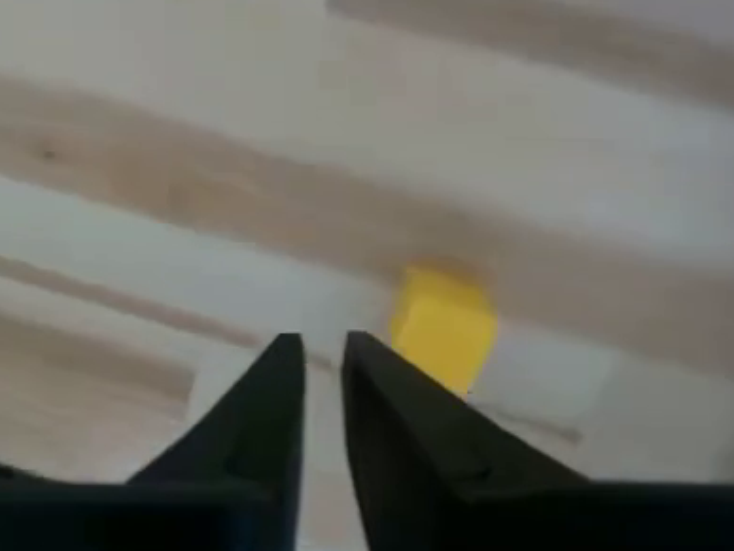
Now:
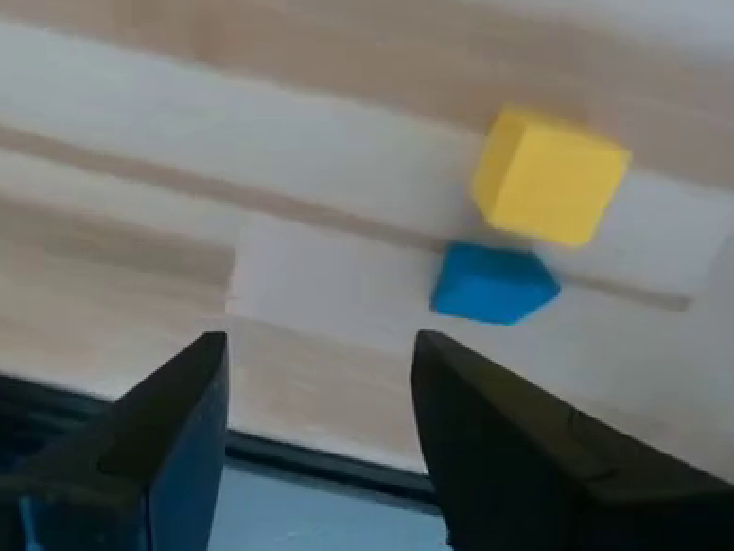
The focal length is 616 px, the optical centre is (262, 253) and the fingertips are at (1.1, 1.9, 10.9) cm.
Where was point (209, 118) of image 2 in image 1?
[180, 264]
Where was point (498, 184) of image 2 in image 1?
[397, 336]
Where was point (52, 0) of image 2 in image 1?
[61, 169]
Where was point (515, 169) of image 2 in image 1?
[410, 323]
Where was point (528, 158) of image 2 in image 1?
[417, 317]
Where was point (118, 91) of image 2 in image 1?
[110, 240]
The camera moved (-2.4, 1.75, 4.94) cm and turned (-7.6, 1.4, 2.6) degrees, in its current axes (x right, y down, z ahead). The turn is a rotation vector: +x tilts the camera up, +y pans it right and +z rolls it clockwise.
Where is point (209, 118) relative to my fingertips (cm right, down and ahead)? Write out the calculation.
Match in image 1: (180, 264)
Lens distortion: small
With the camera's turn undone = (180, 264) rotated by (7.6, -1.4, -2.6) degrees = (163, 186)
Parallax in y = 186 - 118 = 68 px
Pixels from centre = 186 - 253 = -67 px
Depth = (focal length * move down - pixels from centre * move ahead) / parallax = (616 * 1.75 - (-67) * 4.94) / 68 = (1078 - (-330.98)) / 68 = 1408.98 / 68 = 20.7 cm
Right of the camera = (x - centre x) * depth / focal length = (209 - 262) * 20.7 / 616 = -1.8 cm
Down from the camera = (y - centre y) * depth / focal length = (118 - 253) * 20.7 / 616 = -4.5 cm
Offset = (right, down, depth) - fingertips = (-1.8, -4.5, 20.7) - (1.1, 1.9, 10.9) = (-2.9, -6.4, 9.8) cm
Between the fingers? no
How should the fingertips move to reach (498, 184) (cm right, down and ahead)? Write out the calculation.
Match in image 1: (397, 336)
Lens distortion: small
With the camera's turn undone = (397, 336) rotated by (7.6, -1.4, -2.6) degrees = (382, 248)
Parallax in x = 382 - 498 = -116 px
Pixels from centre = 382 - 262 = 120 px
Depth = (focal length * move right - pixels from centre * move ahead) / parallax = (616 * (-2.4) - 120 * 4.94) / (-116) = (-1478.4 - 592.8) / (-116) = -2071.2 / (-116) = 17.9 cm
Right of the camera = (x - centre x) * depth / focal length = (498 - 262) * 17.9 / 616 = 6.9 cm
Down from the camera = (y - centre y) * depth / focal length = (184 - 253) * 17.9 / 616 = -2.0 cm
Offset = (right, down, depth) - fingertips = (6.9, -2.0, 17.9) - (1.1, 1.9, 10.9) = (5.8, -3.9, 7.0) cm
Between the fingers? no
